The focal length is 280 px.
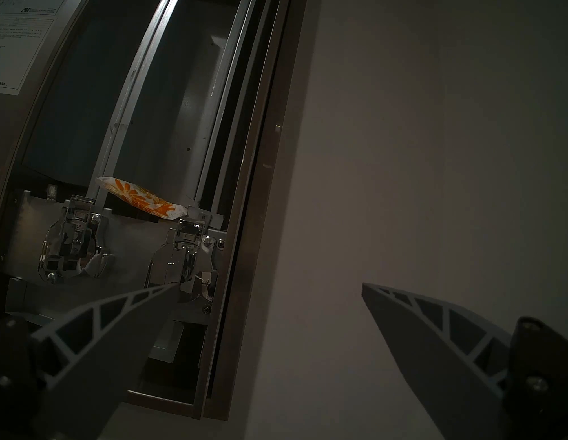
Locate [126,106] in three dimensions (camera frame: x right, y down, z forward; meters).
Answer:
(-0.195, -0.140, 0.311)

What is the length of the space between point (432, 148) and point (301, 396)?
38.7 cm

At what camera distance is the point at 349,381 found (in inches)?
13.08

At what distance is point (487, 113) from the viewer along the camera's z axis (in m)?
0.344

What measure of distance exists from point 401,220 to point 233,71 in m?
0.300

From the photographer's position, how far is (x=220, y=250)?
0.934 ft

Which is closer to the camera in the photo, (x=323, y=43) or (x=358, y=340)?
(x=358, y=340)

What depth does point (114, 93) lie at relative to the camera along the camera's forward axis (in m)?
0.342

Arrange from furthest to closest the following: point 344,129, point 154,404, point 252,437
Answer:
point 344,129 → point 252,437 → point 154,404

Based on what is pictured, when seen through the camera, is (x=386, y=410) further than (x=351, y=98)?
No

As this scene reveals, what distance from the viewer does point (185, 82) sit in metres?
0.405

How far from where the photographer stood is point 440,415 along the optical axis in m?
0.064

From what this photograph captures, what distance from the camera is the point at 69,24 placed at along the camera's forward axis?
0.291 metres

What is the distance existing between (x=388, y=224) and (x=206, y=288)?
0.814 feet

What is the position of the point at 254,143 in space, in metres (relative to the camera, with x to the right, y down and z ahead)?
(-0.032, -0.085, 0.300)

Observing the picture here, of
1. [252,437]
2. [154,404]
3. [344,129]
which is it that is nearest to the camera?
[154,404]

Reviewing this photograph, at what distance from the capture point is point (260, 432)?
0.309 meters

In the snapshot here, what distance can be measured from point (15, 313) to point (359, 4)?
67.3 cm

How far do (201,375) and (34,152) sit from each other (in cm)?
32.8

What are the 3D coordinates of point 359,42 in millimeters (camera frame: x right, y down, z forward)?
(122, -283, 410)

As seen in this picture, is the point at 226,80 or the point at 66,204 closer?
the point at 66,204

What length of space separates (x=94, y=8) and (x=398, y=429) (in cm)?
72.1

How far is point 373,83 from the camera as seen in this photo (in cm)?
40.1
